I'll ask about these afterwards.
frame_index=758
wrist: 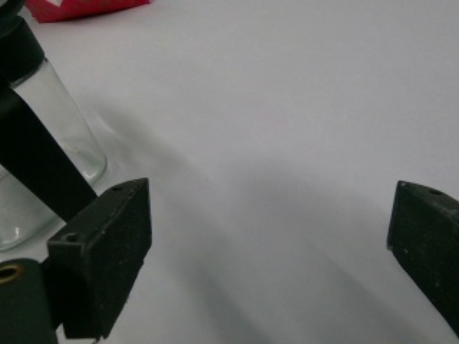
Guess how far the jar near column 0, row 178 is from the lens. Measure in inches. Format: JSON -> {"estimate_in": 5.1}
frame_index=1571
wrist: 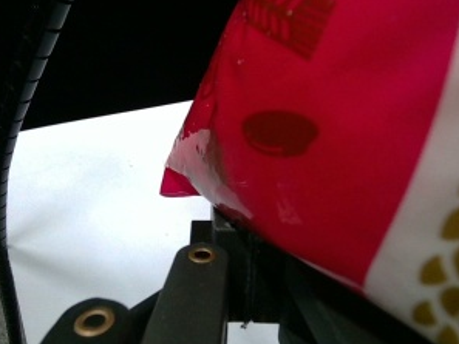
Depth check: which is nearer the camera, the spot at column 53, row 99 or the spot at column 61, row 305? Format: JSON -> {"estimate": "spot at column 61, row 305"}
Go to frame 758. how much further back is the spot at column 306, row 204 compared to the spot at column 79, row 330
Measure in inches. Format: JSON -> {"estimate_in": 3.2}
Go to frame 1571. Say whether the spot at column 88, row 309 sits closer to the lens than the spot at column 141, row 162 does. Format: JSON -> {"estimate": true}
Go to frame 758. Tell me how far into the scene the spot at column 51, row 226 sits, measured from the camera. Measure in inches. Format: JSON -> {"estimate_in": 6.2}
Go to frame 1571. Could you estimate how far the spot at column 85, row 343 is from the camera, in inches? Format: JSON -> {"estimate_in": 1.9}
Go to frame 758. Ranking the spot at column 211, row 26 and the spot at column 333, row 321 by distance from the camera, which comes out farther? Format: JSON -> {"estimate": "spot at column 211, row 26"}
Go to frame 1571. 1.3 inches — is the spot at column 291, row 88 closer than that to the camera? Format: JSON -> {"estimate": false}
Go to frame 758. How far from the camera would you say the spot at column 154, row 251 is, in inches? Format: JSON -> {"estimate_in": 5.6}
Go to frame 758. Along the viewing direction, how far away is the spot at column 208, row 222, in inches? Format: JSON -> {"estimate_in": 5.8}
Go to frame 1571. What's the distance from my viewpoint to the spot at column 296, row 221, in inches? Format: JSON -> {"estimate_in": 2.4}
